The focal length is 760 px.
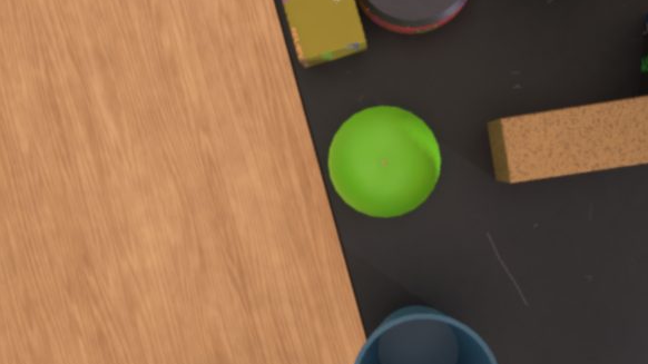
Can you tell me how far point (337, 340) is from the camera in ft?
4.705

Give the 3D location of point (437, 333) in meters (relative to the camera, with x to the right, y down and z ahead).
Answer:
(0.079, 0.106, 0.540)

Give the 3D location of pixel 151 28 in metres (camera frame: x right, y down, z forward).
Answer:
(-0.329, -0.294, 1.441)

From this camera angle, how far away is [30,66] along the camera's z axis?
1.460 m

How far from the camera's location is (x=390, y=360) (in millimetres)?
543

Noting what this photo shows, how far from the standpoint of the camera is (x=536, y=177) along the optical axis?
1.560 feet

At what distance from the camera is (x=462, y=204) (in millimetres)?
539

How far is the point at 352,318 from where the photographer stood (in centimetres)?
143.1

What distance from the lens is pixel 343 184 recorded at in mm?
489

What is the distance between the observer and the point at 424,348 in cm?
54.1

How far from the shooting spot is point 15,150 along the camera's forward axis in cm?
146.8
